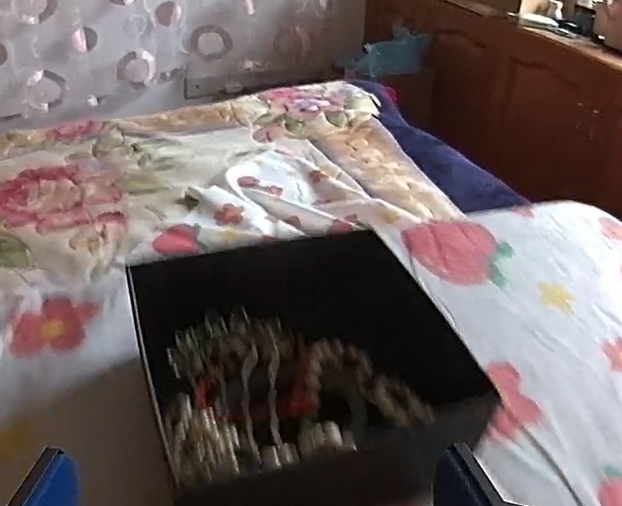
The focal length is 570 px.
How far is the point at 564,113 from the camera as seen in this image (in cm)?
146.4

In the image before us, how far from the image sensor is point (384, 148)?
1188 mm

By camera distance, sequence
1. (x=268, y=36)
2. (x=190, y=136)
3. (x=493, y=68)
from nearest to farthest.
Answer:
1. (x=190, y=136)
2. (x=493, y=68)
3. (x=268, y=36)

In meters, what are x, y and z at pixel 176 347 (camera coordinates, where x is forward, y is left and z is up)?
(0.276, 0.067, -0.047)

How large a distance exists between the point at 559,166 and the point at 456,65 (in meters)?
0.529

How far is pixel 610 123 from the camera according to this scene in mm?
1333

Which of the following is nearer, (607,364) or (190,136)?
(607,364)

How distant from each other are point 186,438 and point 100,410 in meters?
0.056

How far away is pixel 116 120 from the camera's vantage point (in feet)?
4.170

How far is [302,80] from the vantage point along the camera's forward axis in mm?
2135

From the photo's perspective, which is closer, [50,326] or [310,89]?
[50,326]

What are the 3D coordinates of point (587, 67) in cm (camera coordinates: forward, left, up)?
(135.4, -75.0, 51.1)

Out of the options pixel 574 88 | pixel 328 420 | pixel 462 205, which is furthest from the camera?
pixel 574 88

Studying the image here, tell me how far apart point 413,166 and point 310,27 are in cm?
117.9

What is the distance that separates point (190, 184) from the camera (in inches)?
39.96

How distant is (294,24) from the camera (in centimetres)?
203.7

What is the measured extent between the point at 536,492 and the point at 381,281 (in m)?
0.128

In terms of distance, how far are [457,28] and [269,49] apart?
27.66 inches

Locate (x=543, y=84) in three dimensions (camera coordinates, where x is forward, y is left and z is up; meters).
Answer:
(1.506, -0.678, 0.494)

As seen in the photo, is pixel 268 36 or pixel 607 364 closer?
pixel 607 364

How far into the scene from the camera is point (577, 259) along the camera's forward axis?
0.398 metres

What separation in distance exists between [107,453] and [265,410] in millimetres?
75

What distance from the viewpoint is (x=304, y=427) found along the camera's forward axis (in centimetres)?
24.5
